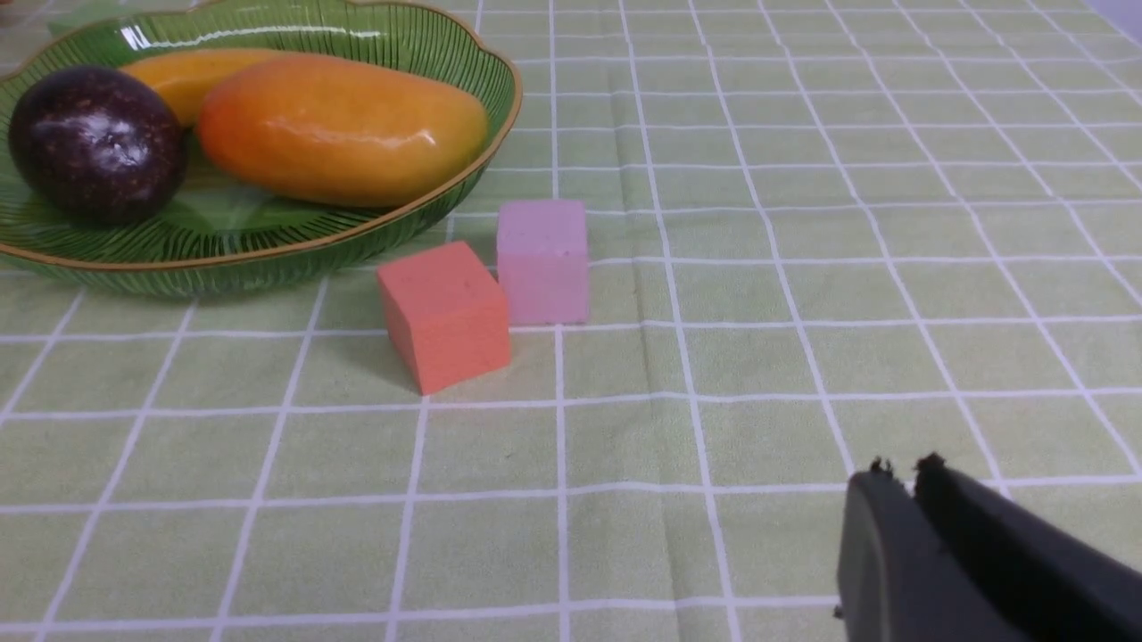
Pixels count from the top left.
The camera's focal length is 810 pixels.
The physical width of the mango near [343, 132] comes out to 6.4cm.
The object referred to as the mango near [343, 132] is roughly 12.0cm long.
